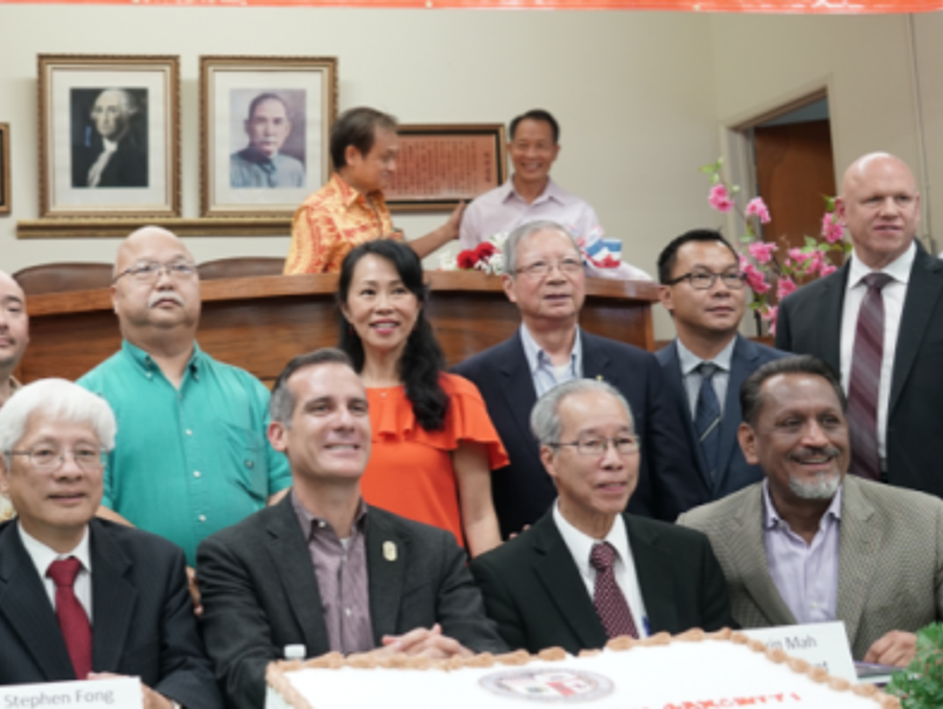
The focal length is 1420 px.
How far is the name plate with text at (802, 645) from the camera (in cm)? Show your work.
Edges: (743, 630), (857, 682)
Actual span ≈ 20.8 cm
Apparent span = √((857 − 743)² + (682 − 630)²) = 125 px
Depth = focal length × actual span ÷ apparent span = 1420 × 20.8 ÷ 125 = 236.3 cm
